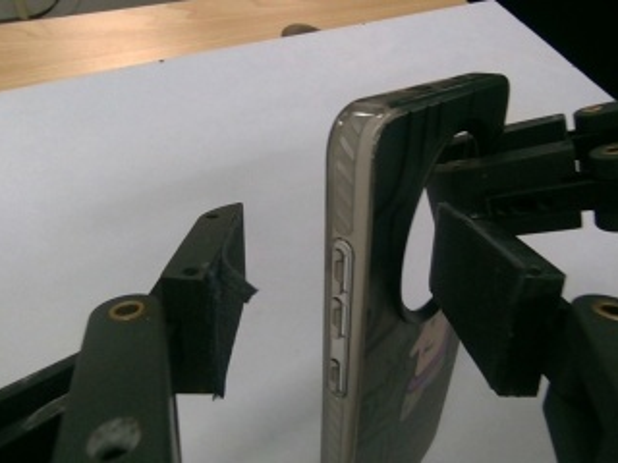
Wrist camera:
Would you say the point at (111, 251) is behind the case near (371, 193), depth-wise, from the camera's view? Yes.
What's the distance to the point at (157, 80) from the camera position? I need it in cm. 30 cm.
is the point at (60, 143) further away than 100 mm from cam Yes.
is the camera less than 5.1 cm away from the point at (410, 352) No.
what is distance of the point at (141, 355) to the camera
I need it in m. 0.06 m.
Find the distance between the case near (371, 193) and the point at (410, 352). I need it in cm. 6 cm.
